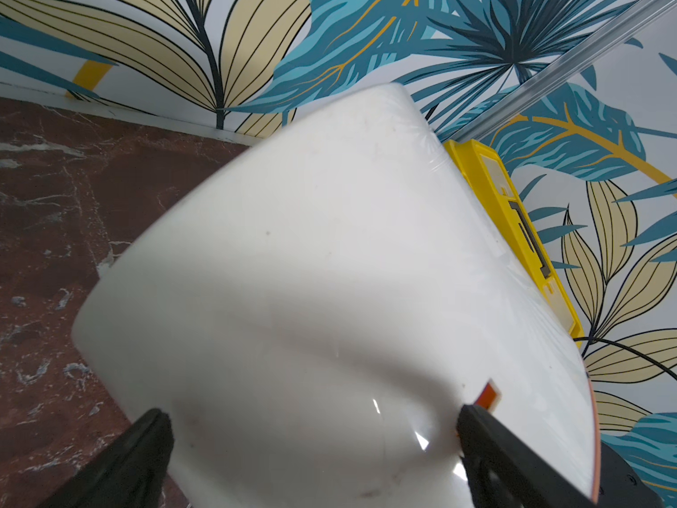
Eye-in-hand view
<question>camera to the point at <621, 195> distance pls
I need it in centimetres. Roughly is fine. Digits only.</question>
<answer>56</answer>
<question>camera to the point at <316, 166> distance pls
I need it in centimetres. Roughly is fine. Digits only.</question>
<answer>9</answer>
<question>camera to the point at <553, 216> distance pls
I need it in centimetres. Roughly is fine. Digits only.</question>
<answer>63</answer>
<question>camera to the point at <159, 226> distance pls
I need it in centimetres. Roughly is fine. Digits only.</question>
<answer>8</answer>
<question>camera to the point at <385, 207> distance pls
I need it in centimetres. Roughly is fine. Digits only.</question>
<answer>10</answer>
